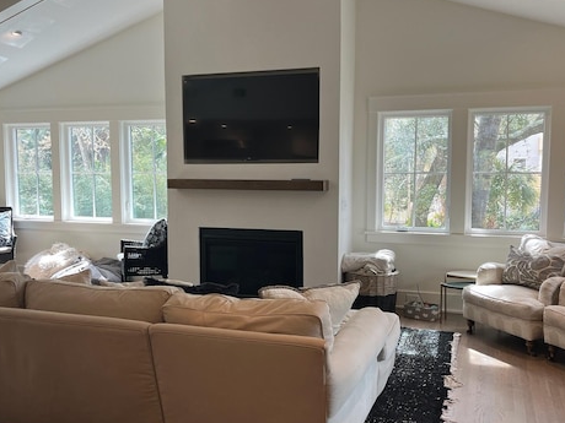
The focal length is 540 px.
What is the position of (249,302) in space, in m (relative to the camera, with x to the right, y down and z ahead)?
(-0.14, 0.40, 2.38)

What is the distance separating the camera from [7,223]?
7039mm

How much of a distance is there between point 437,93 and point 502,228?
1.48 metres

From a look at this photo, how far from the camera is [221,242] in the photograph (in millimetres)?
5516

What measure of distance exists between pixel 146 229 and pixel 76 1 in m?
2.66

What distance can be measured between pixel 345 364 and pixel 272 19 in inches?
153

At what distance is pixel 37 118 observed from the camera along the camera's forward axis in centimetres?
700

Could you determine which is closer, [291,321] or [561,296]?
[291,321]

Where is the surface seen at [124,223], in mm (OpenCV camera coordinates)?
(-1978, 155, 6723)

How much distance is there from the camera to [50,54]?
6.56m

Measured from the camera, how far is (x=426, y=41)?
208 inches

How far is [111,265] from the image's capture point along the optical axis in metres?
6.39

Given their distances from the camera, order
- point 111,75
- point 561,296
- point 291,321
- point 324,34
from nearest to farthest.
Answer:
1. point 291,321
2. point 561,296
3. point 324,34
4. point 111,75

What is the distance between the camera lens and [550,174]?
504 centimetres

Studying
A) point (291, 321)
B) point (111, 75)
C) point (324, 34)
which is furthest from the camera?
point (111, 75)

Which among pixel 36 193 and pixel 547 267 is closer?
pixel 547 267

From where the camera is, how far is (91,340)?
2395 millimetres

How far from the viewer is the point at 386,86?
547 centimetres

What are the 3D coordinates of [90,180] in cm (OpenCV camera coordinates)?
(-248, -40, 694)

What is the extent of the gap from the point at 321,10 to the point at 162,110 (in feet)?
7.81

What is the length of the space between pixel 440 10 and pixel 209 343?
4315 mm

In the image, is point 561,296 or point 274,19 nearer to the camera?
point 561,296

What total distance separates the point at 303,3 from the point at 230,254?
256 centimetres
